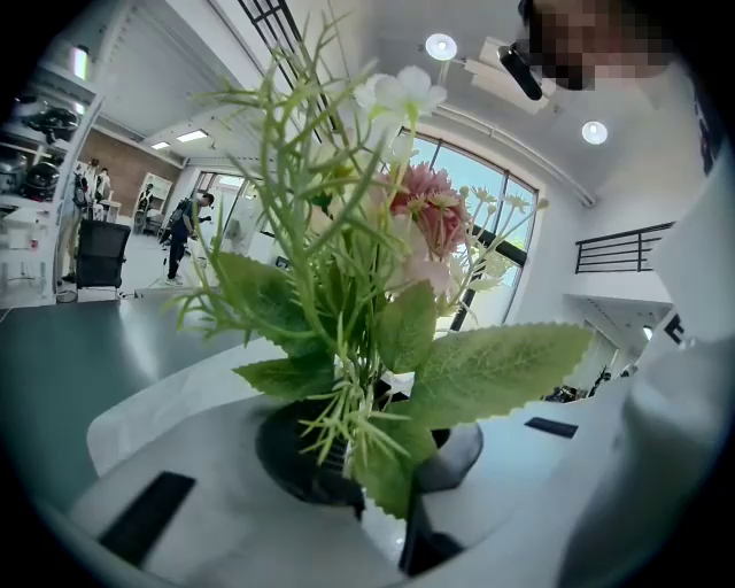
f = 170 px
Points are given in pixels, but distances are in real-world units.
The distance separating the point at (481, 155) and the point at (496, 303) is roughly 3.49 m.
The image puts the point at (458, 324) at a depth of 3.36 m.
The camera depth at the point at (463, 178) is 3.20 m.
The point at (481, 155) sits 3.03 m from the camera.
